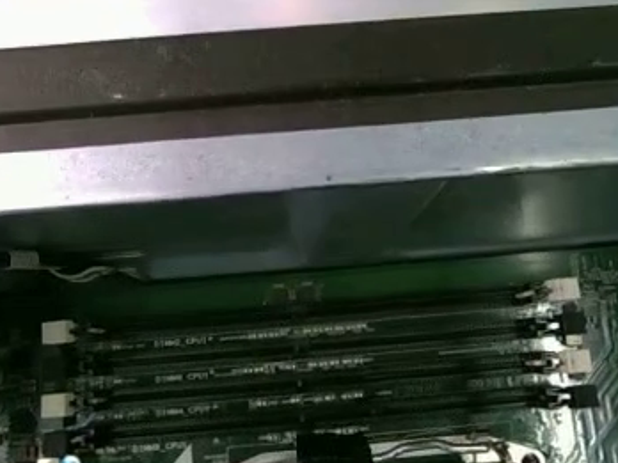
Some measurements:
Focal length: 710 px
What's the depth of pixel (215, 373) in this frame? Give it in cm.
21.6 centimeters.
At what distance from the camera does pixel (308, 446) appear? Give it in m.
About 0.137 meters from the camera.
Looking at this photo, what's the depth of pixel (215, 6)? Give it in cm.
Maybe 26.1 centimeters.
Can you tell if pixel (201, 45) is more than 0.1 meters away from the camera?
No
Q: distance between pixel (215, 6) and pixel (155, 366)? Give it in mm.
roughly 134 millimeters
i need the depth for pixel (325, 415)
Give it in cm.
The camera is 21.6 centimeters from pixel (325, 415).
